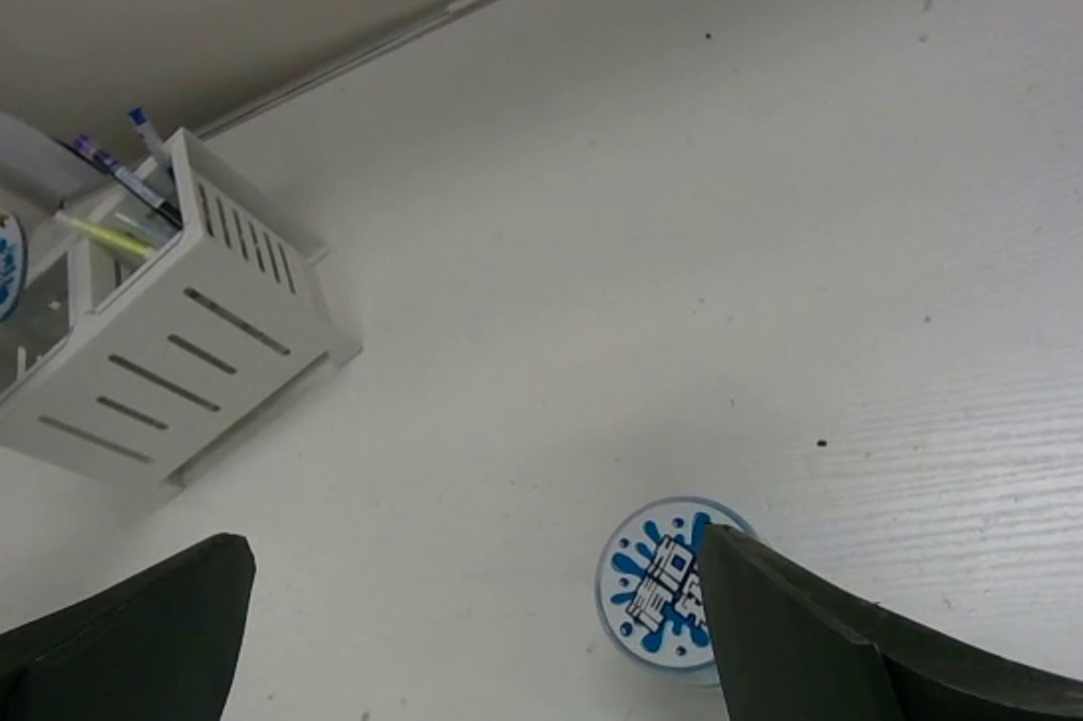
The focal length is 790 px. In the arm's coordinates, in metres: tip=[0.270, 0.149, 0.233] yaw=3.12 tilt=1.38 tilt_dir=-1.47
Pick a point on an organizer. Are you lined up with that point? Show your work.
Organizer: pixel (159, 350)
Going straight down, the gripper lands at: (763, 700)
Offset right in the picture ≈ -0.282 m
Offset up in the picture ≈ 0.202 m
Picture right, in the arm's axes = (cos(yaw), sin(yaw)) = (cos(3.12), sin(3.12)) = (-1.000, 0.022)
Picture up, in the arm's axes = (-sin(yaw), cos(yaw)) = (-0.022, -1.000)
Move = offset right · picture right + offset up · picture up = -0.282 · (-1.000, 0.022) + 0.202 · (-0.022, -1.000) = (0.278, -0.208) m
Target = tip + move = (0.270, 0.149) + (0.278, -0.208) = (0.548, -0.059) m
Distance to move = √(0.278² + (-0.208)²) = 0.347 m
Lined up (within 0.02 m)? 0.347 ≥ 0.02, so no
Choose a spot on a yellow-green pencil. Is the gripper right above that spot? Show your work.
Yellow-green pencil: pixel (110, 235)
Going straight down, the gripper lands at: (763, 700)
Offset right in the picture ≈ -0.305 m
Offset up in the picture ≈ 0.272 m
Picture right, in the arm's axes = (cos(yaw), sin(yaw)) = (cos(3.12), sin(3.12)) = (-1.000, 0.022)
Picture up, in the arm's axes = (-sin(yaw), cos(yaw)) = (-0.022, -1.000)
Move = offset right · picture right + offset up · picture up = -0.305 · (-1.000, 0.022) + 0.272 · (-0.022, -1.000) = (0.299, -0.279) m
Target = tip + move = (0.270, 0.149) + (0.299, -0.279) = (0.569, -0.130) m
Distance to move = √(0.299² + (-0.279)²) = 0.409 m
Lined up (within 0.02 m)? 0.409 ≥ 0.02, so no
